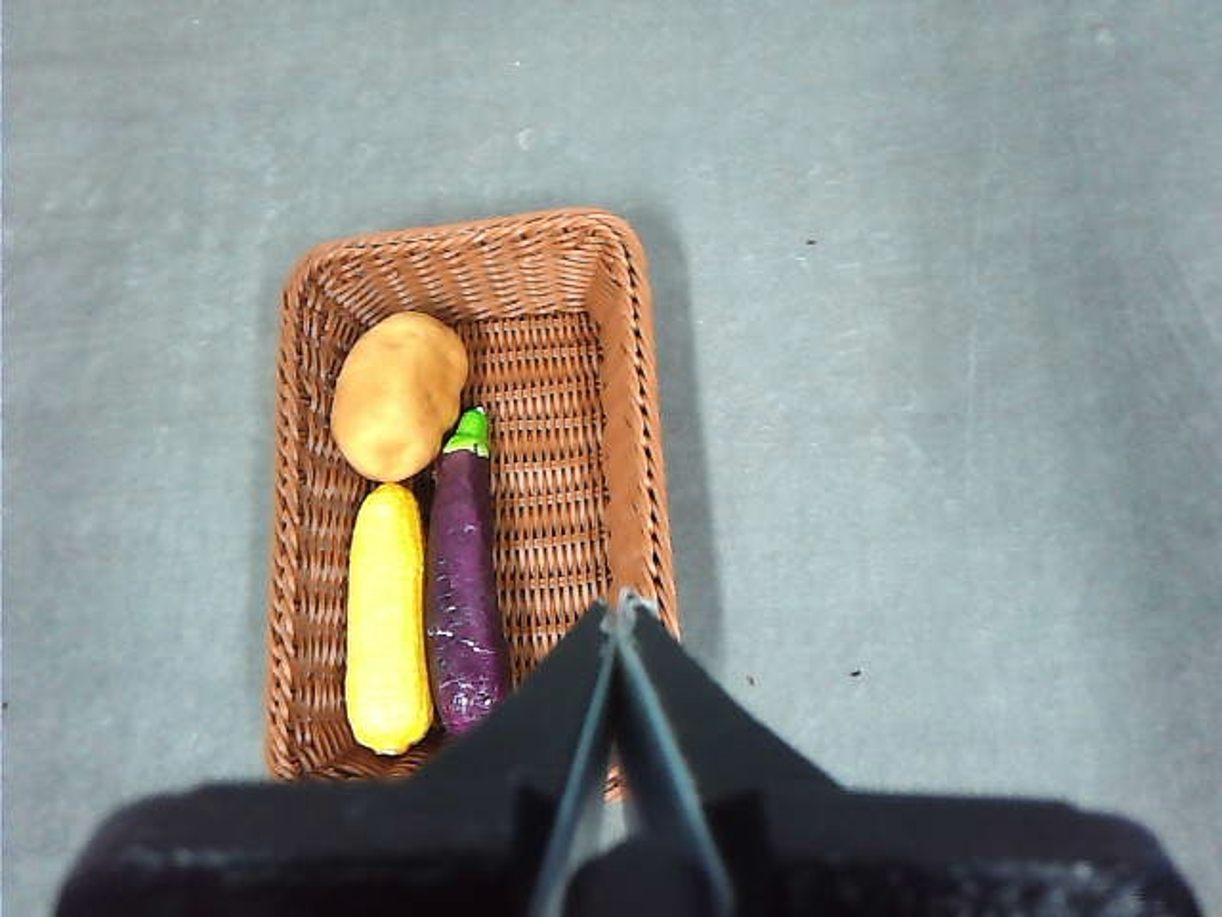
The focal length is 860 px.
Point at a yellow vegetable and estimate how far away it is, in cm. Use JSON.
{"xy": [386, 616], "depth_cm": 41.9}
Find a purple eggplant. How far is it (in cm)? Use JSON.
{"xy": [463, 583], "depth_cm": 42.1}
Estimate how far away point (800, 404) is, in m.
0.484
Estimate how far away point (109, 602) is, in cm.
49.3
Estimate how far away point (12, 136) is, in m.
0.589
